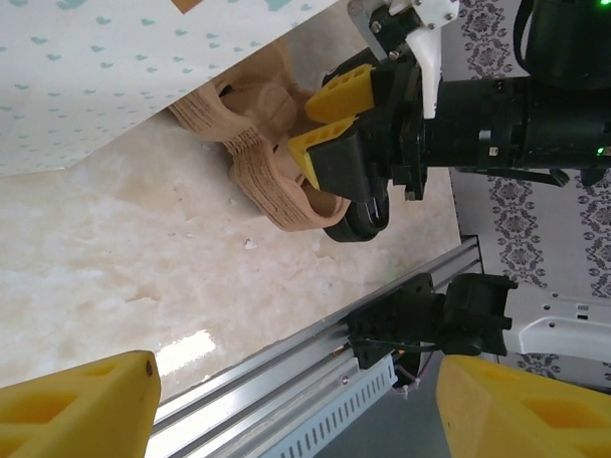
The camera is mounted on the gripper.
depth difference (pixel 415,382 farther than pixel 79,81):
42.9 cm.
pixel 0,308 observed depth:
23.4 cm.
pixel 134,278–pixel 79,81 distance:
20.2 cm.
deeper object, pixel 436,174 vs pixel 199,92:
Pixel 436,174.
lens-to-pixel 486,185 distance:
72.7 cm.
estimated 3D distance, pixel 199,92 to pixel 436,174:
50.0 cm.
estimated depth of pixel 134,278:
29.5 cm.
